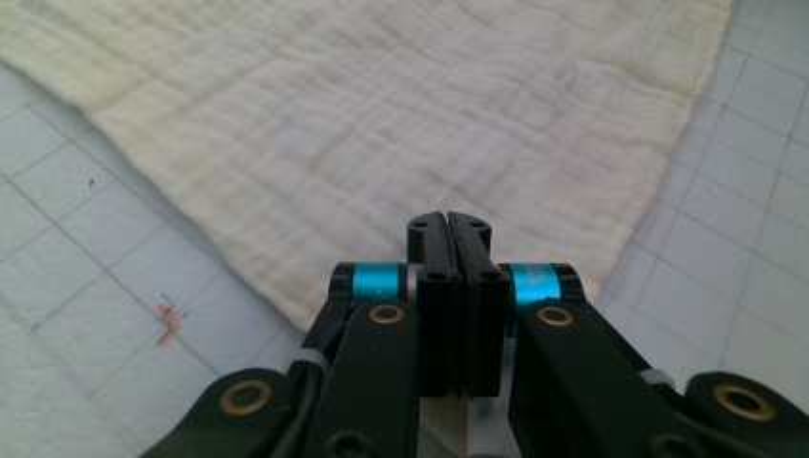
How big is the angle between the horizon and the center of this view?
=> 60 degrees.
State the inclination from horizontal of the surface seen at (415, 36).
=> 1 degree.
